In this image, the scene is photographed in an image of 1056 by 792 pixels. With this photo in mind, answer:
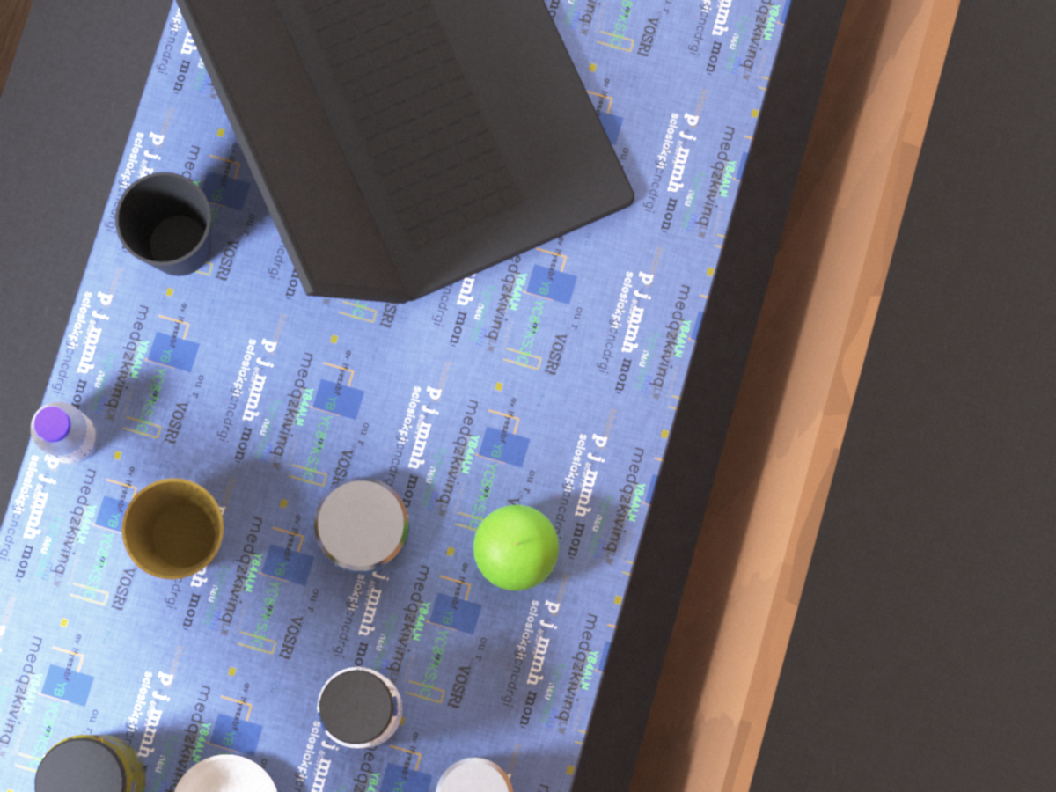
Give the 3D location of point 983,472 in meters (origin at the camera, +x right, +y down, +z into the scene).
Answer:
(0.578, 0.097, 2.831)

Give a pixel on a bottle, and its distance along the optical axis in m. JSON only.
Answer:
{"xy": [64, 433], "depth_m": 1.944}

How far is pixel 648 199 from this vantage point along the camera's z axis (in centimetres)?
208.5

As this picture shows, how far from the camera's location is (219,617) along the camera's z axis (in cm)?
201.9

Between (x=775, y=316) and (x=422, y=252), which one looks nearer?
(x=422, y=252)

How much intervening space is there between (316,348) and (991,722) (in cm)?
115.1

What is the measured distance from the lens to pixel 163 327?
6.757 ft

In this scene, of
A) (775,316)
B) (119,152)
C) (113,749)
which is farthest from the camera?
(119,152)

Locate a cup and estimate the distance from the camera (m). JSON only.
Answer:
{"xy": [172, 529], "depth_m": 2.027}

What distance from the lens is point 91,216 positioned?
112.77 inches

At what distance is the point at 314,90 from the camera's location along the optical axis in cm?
208.1

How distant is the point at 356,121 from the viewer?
208.0cm

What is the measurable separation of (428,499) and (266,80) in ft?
1.327

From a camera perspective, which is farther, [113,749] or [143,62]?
[143,62]

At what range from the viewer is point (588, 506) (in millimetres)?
2040

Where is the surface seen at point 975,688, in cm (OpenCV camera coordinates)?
(55.9, 36.6, 278.8)

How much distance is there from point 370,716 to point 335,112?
57.4 centimetres

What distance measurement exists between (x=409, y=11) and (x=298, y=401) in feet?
1.257

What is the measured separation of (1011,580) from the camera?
9.219ft
